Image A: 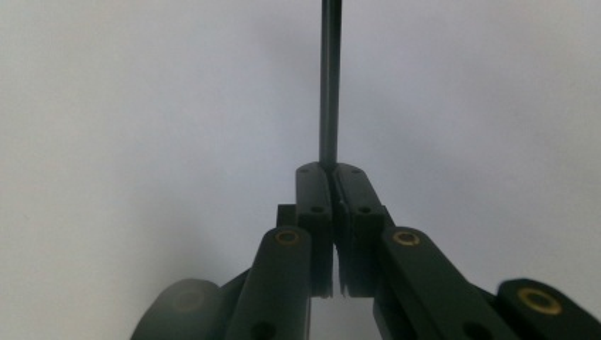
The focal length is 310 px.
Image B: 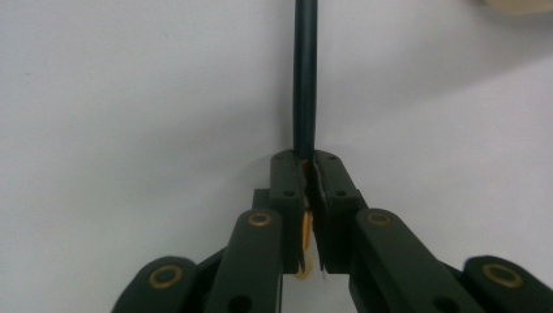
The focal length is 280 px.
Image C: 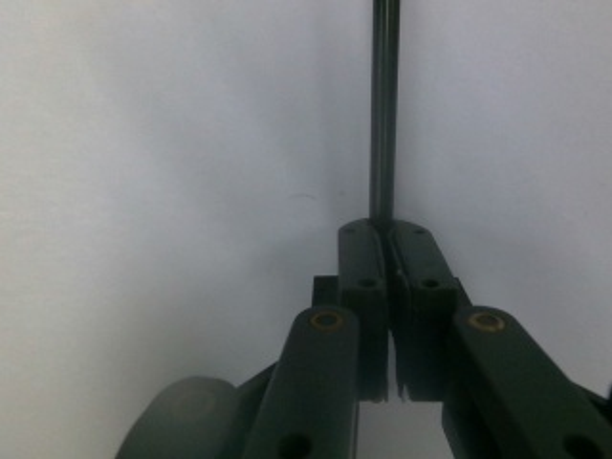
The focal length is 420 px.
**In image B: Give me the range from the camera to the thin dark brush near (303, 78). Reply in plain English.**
Maybe 8.5 centimetres.

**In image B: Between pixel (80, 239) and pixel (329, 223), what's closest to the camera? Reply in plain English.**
Should be pixel (329, 223).

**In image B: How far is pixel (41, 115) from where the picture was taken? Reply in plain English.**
Roughly 9.9 centimetres.

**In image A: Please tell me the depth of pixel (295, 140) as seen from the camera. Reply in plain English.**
Roughly 16.6 centimetres from the viewpoint.

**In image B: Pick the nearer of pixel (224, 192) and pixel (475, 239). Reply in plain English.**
Pixel (224, 192), I think.

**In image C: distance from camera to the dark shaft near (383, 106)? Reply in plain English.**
Maybe 9.2 centimetres.

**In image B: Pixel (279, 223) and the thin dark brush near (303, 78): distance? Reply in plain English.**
Roughly 4.3 centimetres.

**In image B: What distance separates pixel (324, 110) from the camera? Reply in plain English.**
Pixel (324, 110) sits about 11.5 centimetres away.

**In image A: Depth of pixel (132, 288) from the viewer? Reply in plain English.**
16.1 centimetres or so.

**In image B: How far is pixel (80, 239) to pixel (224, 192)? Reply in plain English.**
Around 5.9 centimetres, point to point.

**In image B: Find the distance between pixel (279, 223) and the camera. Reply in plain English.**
6.9 centimetres, roughly.

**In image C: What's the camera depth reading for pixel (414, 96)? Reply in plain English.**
10.0 centimetres, roughly.

